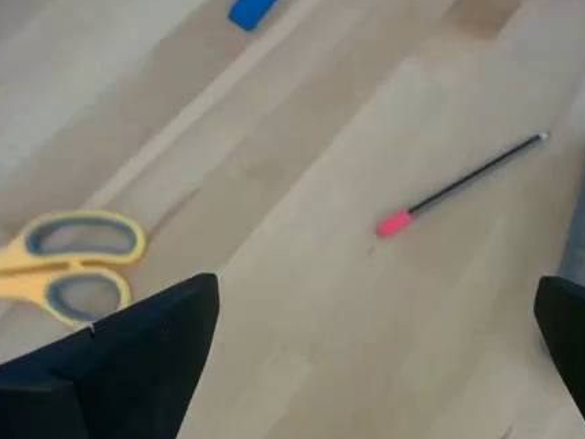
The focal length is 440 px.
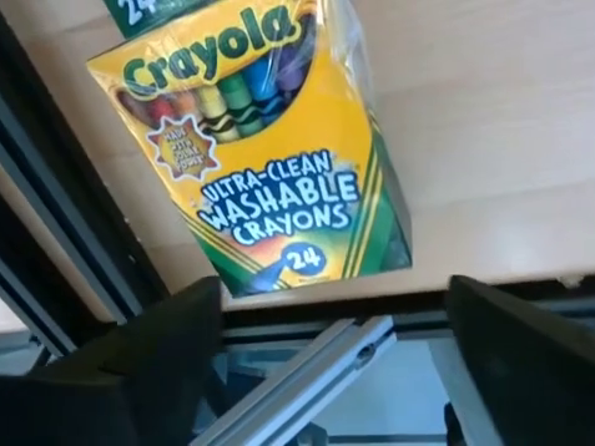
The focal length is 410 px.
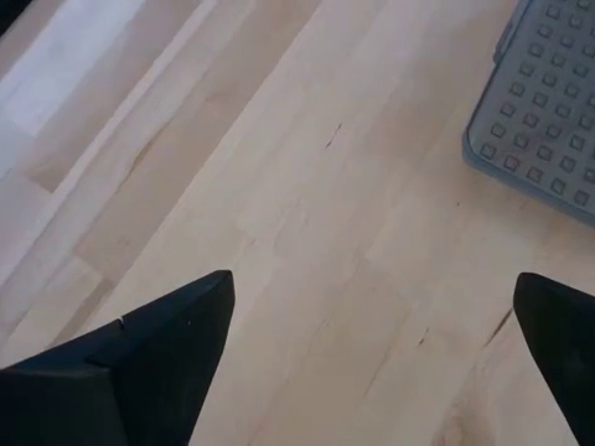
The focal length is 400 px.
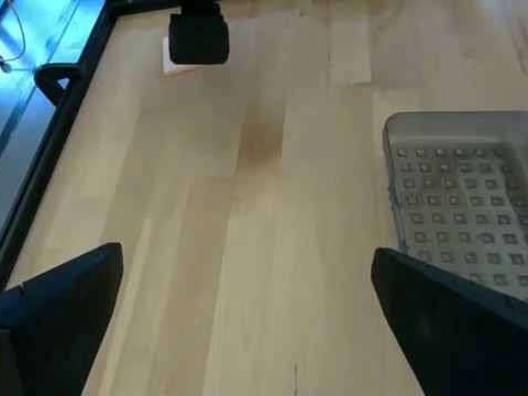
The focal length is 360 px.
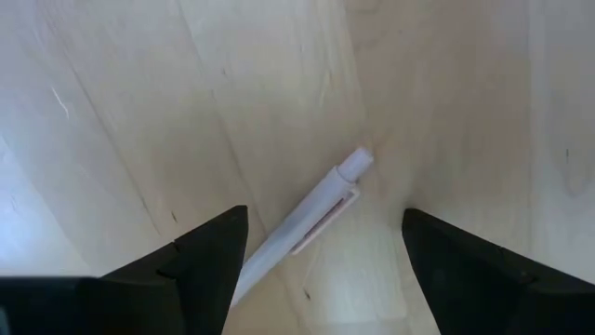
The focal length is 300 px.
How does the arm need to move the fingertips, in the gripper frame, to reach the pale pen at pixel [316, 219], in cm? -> 0.4 cm left, 0.3 cm up, 0.2 cm back
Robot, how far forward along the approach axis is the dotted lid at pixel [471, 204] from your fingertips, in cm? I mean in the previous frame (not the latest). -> around 18.5 cm
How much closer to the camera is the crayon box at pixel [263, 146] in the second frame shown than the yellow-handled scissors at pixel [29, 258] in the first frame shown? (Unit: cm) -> 14.3 cm
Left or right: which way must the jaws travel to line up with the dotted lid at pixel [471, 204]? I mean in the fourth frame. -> right
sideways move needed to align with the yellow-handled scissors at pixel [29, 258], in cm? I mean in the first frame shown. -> 20.0 cm left
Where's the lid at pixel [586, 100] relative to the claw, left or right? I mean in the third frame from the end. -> right
